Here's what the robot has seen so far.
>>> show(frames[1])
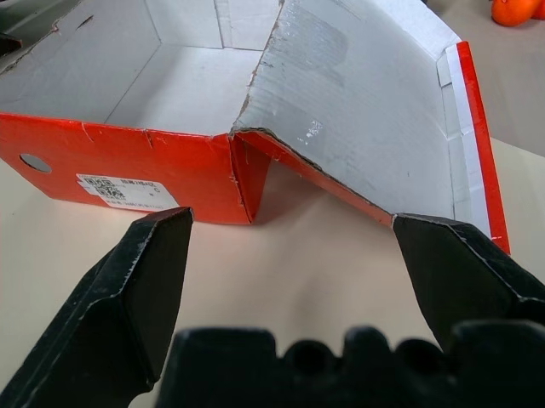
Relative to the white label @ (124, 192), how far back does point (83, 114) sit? 6.6 cm
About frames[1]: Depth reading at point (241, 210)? 18.4 cm
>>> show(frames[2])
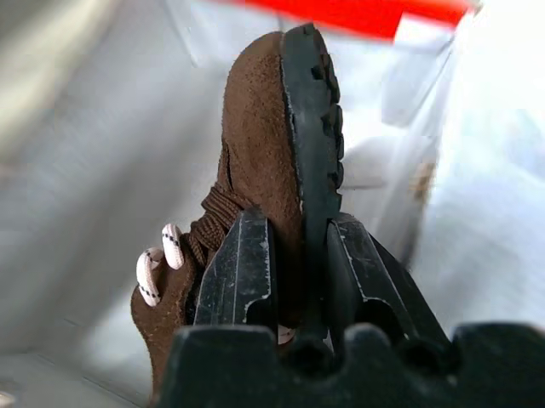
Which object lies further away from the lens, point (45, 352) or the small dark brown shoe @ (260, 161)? point (45, 352)
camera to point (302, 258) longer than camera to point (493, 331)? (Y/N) Y
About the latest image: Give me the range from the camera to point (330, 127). 9.3 cm
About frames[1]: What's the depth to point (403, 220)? 9.6 cm
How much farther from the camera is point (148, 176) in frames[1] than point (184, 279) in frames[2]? 7.4 cm
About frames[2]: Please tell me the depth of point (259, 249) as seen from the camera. 7.5 cm
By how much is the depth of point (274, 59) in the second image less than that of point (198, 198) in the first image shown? 8.4 cm
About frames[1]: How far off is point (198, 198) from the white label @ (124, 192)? 5.2 cm
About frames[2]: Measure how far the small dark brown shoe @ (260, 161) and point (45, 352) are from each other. 16.5 cm
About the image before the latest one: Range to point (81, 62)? 26.0 cm
